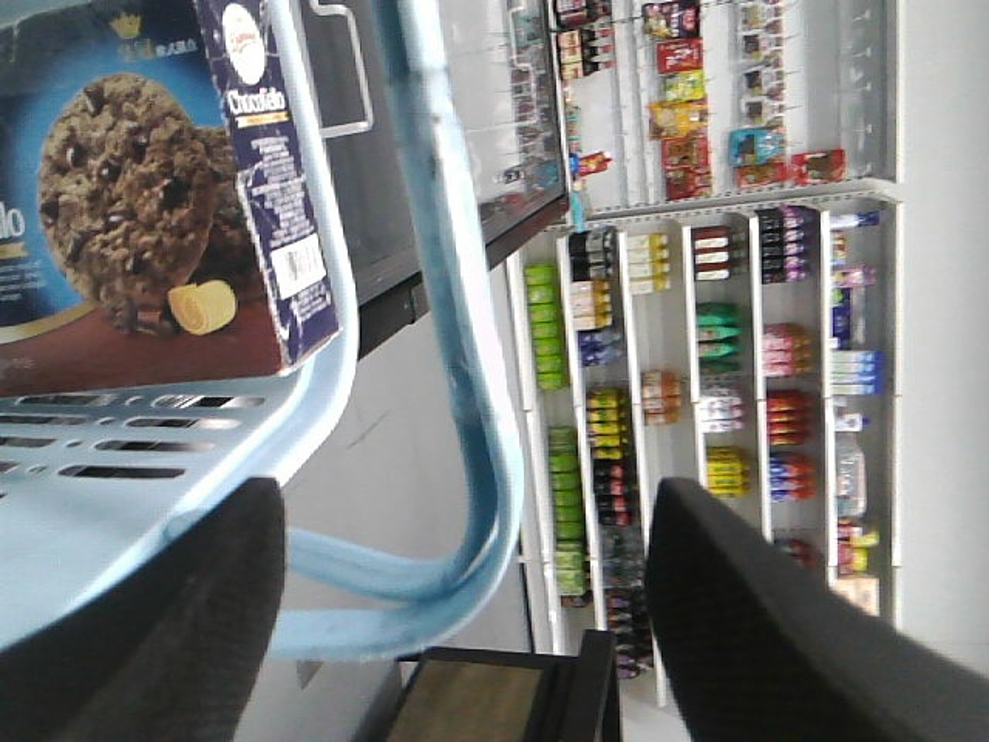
[request] To centre the cookies at (155, 200) in the shot, which way should the camera pan, left or right?
[reply] left
[request] Looking at a transparency of this image from its reverse side, is the basket at (125, 447) to the left or right?
[reply] right
